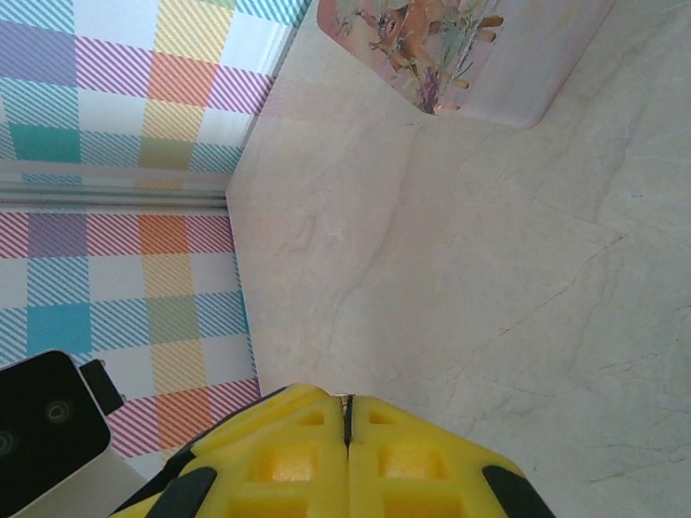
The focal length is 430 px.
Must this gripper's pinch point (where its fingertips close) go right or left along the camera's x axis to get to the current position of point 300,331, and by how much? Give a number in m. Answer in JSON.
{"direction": "left", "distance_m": 0.056}

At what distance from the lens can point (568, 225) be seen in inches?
10.00

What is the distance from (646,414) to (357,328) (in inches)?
10.89

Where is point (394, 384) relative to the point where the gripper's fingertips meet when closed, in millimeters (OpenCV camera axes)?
(51, 84, 314)

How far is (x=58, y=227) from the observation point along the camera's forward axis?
0.749 m

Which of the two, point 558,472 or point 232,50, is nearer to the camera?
point 558,472

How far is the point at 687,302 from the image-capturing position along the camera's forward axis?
0.671ft

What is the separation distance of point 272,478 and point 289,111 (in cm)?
57.1

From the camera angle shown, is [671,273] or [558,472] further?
[558,472]

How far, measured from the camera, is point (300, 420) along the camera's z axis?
0.080m

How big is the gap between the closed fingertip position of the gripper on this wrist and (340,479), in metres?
0.032

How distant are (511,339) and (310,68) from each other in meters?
0.408

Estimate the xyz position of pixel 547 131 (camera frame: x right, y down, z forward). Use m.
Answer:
(0.129, -0.081, 0.263)

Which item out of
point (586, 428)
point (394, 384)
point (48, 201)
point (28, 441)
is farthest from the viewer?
point (48, 201)

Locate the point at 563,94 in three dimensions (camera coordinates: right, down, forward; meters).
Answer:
(0.134, -0.100, 0.254)

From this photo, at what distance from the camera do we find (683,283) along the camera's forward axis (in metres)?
0.206

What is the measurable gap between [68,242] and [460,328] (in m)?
0.716

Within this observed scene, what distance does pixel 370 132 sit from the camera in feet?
1.388

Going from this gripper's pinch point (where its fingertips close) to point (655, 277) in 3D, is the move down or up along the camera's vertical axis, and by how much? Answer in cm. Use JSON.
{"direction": "up", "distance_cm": 2.6}

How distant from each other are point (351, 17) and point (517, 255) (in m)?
0.198

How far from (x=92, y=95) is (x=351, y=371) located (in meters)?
0.529

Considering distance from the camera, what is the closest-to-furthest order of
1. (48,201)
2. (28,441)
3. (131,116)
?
(28,441)
(131,116)
(48,201)

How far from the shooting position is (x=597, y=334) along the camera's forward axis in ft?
0.792

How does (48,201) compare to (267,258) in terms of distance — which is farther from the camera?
(48,201)

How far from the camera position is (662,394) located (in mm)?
215

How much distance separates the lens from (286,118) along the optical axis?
59.4 centimetres

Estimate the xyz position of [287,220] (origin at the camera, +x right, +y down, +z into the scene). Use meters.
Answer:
(-0.075, -0.057, 0.604)
